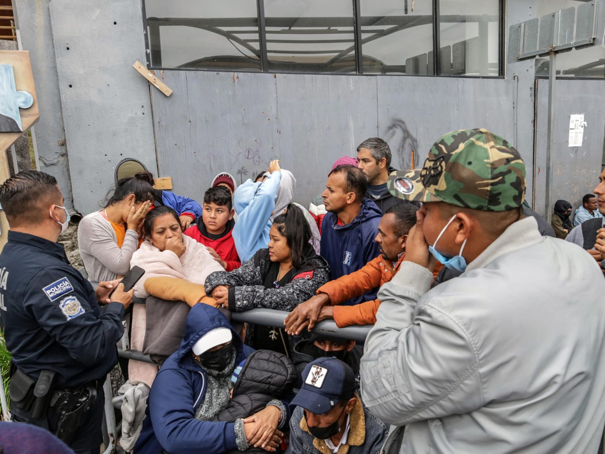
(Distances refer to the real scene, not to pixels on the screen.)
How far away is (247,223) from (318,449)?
1.88 meters

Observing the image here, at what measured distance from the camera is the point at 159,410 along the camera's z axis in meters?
2.32

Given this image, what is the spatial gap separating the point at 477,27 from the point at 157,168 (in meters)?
6.22

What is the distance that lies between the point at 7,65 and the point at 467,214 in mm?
5430

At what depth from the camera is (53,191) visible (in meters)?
2.42

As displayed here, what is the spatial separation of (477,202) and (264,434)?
5.63ft

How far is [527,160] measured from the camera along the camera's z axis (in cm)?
838

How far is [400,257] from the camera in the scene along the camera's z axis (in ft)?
8.42

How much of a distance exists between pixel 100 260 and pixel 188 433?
1.68m

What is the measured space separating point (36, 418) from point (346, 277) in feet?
5.89

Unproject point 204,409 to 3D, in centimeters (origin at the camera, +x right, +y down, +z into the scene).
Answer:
(-53, 99, 242)

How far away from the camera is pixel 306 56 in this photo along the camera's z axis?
686 cm

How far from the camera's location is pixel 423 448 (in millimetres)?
1269

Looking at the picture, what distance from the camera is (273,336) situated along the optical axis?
2.87 meters

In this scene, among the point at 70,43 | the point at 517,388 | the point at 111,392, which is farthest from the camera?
the point at 70,43

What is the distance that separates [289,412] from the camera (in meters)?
2.48

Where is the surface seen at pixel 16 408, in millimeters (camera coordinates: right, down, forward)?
(-1497, 950, 2367)

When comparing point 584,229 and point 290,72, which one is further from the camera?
point 290,72

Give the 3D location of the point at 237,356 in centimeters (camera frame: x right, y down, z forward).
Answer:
(-38, 76, 261)

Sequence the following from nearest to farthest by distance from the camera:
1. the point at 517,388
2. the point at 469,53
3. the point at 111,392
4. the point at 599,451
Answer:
the point at 517,388 < the point at 599,451 < the point at 111,392 < the point at 469,53

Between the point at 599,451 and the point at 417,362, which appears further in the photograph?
the point at 599,451

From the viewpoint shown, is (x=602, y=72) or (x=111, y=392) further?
(x=602, y=72)

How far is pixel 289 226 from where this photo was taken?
299 centimetres
